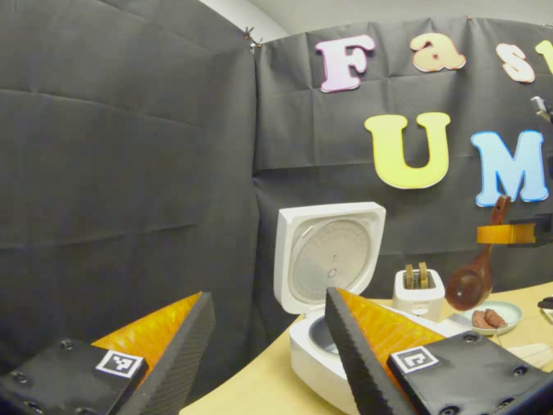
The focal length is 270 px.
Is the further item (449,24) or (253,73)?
(253,73)

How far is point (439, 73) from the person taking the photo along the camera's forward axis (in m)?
0.802

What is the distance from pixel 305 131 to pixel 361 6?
7.776 ft

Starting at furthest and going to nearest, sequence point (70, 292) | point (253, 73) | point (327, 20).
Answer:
point (327, 20) → point (253, 73) → point (70, 292)

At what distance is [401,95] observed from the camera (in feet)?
2.947

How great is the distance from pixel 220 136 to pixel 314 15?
8.530 ft

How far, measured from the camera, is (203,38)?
892mm

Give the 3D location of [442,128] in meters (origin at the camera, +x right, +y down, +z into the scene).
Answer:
(0.650, -0.322, 0.819)

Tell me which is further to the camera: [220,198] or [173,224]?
[220,198]

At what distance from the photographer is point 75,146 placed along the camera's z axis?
0.497 meters

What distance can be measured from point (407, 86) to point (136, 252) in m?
1.227

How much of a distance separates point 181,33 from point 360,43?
0.826 m

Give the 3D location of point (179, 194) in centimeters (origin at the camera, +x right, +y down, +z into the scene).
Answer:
(-32.9, -4.4, 83.9)

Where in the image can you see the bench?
(262, 405)

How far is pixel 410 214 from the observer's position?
903 millimetres

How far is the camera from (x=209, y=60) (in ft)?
3.080

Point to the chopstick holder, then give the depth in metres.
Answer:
(420, 291), 0.584 metres

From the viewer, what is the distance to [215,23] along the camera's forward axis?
94.7 cm

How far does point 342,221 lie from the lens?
509mm
